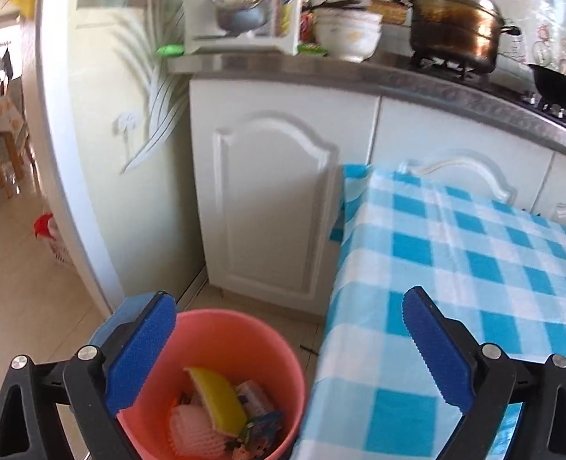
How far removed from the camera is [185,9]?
1.281ft

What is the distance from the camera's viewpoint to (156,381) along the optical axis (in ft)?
1.066

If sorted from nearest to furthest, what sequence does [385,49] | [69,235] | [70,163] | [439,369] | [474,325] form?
[439,369] → [474,325] → [70,163] → [69,235] → [385,49]

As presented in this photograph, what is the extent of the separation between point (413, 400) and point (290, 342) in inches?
27.80

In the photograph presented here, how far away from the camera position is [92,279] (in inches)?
19.52

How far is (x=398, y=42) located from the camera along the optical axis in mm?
759

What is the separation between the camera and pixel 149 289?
726 mm

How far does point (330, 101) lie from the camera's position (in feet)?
1.583

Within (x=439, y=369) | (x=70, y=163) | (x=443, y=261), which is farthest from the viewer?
(x=70, y=163)

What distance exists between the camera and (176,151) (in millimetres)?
693

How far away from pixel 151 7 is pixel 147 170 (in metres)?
0.389

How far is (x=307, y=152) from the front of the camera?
55.4cm

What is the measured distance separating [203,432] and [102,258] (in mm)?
384

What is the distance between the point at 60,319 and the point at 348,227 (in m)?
1.093

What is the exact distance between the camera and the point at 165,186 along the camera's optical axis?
694 mm

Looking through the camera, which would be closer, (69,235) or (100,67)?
(100,67)

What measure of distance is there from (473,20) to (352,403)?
741 mm

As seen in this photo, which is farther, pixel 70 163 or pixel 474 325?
pixel 70 163

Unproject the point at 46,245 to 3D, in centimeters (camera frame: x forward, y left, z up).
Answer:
(96.6, 109.4, -9.4)

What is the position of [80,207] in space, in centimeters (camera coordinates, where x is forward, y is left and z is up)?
(41.1, 36.3, 3.4)

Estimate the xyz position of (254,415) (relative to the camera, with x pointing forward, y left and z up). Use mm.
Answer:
(364, 45, -284)

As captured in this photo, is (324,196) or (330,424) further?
(324,196)

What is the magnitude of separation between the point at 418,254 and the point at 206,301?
31.16 inches
